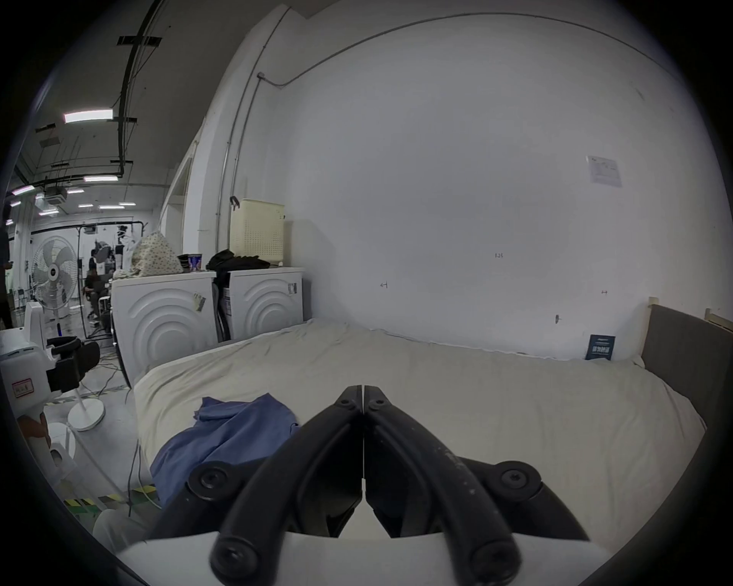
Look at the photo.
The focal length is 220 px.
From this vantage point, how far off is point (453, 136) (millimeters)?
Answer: 955 mm
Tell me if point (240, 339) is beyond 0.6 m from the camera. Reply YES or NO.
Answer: YES
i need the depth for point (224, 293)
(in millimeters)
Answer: 1059 mm
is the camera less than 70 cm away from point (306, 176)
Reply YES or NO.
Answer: NO
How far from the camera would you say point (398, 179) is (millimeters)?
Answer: 1173 mm
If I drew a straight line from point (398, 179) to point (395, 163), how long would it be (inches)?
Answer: 4.3 in
